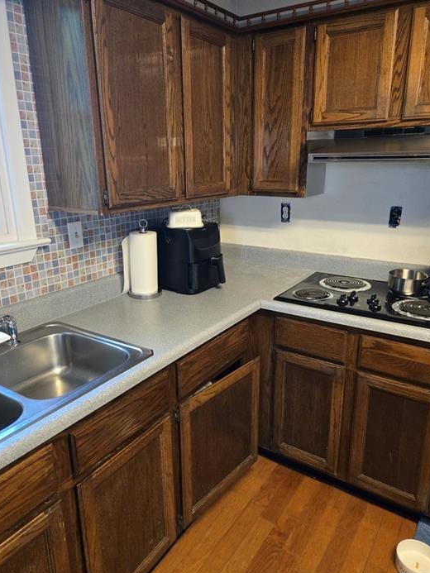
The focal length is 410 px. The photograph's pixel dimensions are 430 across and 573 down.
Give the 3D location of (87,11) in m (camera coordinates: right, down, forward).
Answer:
(-0.41, -0.88, 1.30)

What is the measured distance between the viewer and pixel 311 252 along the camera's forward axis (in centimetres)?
232

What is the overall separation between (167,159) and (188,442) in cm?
113

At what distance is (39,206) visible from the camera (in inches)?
62.4

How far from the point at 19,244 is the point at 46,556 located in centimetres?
100

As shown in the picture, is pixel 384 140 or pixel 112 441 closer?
pixel 112 441

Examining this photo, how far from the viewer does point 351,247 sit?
220 cm

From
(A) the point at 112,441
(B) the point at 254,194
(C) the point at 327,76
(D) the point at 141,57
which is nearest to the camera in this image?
(A) the point at 112,441

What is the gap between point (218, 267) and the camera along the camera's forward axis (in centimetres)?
198

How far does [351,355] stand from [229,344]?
524 millimetres

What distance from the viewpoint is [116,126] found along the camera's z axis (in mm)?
1439

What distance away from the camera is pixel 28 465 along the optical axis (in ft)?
3.36

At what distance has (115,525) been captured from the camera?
4.31 feet

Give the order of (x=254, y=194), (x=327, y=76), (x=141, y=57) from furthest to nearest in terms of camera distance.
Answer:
(x=254, y=194) → (x=327, y=76) → (x=141, y=57)

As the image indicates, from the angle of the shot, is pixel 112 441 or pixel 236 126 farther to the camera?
pixel 236 126

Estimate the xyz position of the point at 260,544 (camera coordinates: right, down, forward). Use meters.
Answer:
(0.19, 1.07, 1.72)

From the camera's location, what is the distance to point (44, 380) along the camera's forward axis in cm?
153

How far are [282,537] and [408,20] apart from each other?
217 cm

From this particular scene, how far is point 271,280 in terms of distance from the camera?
2.17m

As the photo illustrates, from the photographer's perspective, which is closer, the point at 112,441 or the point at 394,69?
the point at 112,441

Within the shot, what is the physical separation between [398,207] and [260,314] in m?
0.88

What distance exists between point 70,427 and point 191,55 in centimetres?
151

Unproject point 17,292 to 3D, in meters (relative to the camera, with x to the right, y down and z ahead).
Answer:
(-0.75, 0.02, 1.56)
